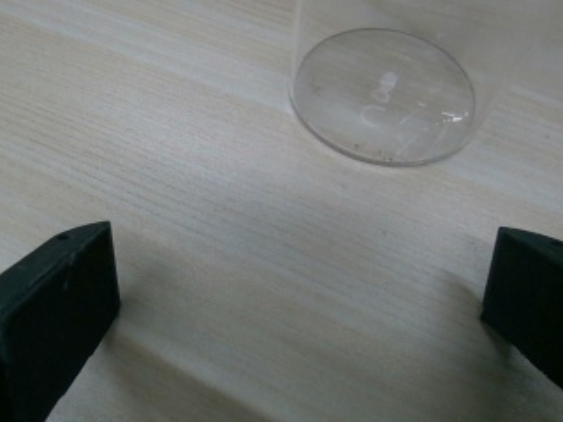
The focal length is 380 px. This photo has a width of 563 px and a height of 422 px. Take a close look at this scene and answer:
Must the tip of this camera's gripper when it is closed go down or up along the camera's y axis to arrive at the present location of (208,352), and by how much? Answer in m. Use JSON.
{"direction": "down", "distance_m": 0.028}

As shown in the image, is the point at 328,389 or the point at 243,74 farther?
the point at 243,74

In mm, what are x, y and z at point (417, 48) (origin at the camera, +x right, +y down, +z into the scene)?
(32, -38, 91)

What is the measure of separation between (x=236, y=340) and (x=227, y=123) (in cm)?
6.7

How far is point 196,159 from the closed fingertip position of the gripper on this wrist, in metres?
0.04

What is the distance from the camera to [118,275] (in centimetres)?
9.9

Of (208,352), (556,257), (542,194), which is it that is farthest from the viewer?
(542,194)

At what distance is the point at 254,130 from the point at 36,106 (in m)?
0.07

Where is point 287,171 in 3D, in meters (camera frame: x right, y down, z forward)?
(0.002, -0.012, 0.116)

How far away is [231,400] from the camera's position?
0.286 feet

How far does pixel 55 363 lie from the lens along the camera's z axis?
6.1 cm

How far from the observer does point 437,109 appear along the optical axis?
104mm

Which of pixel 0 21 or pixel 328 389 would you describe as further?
pixel 0 21

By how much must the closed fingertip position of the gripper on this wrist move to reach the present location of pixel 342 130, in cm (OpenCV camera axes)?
(1.4, -3.0, 0.1)

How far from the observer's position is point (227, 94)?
129 millimetres

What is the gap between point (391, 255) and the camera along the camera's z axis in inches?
4.14

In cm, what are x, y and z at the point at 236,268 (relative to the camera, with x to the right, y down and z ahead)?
(-1.2, 1.5, 10.2)

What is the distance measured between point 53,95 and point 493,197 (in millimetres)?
144

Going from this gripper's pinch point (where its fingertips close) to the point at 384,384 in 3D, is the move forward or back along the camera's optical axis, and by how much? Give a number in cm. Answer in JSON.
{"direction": "back", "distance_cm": 2.2}

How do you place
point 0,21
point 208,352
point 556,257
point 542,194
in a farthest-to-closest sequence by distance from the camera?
1. point 0,21
2. point 542,194
3. point 208,352
4. point 556,257

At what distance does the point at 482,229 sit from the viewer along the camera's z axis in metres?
0.11

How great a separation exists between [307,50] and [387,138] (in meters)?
0.03

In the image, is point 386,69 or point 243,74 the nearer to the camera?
point 386,69

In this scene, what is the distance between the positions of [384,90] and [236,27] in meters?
0.07

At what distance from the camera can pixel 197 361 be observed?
91 millimetres

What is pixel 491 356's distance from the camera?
94mm

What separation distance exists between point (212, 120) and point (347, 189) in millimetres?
49
